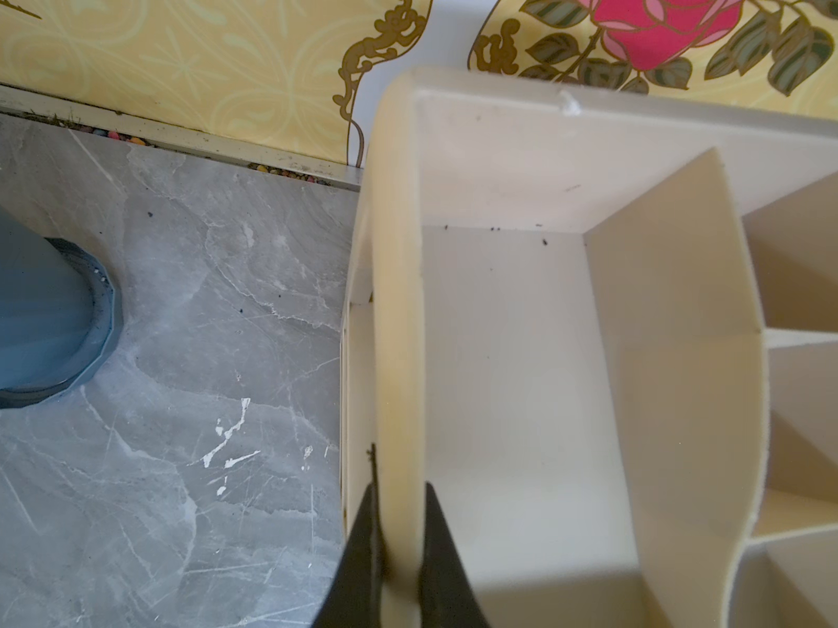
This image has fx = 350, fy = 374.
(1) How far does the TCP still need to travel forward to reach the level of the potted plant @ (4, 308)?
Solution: Roughly 0.120 m.
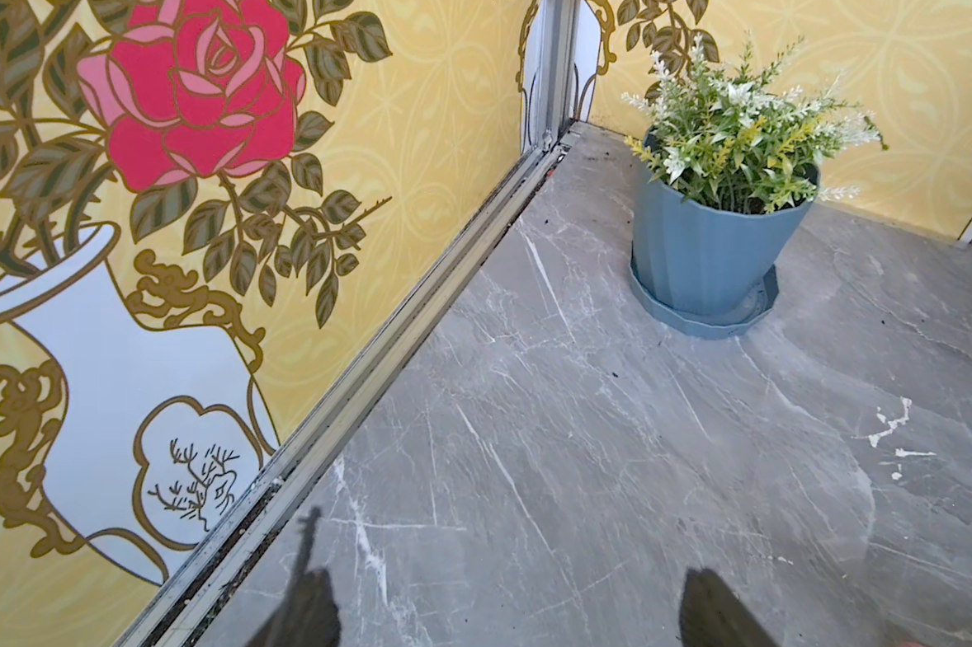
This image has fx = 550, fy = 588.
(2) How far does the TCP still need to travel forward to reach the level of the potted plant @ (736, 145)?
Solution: Roughly 0.310 m.
